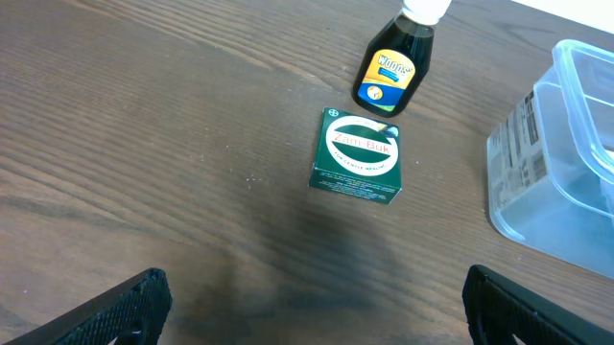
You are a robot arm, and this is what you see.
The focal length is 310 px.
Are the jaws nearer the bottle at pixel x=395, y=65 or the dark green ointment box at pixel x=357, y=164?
dark green ointment box
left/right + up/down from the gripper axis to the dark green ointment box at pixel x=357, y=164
right: 3.5 cm and down: 2.0 cm
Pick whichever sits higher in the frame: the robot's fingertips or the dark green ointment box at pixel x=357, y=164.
the dark green ointment box at pixel x=357, y=164
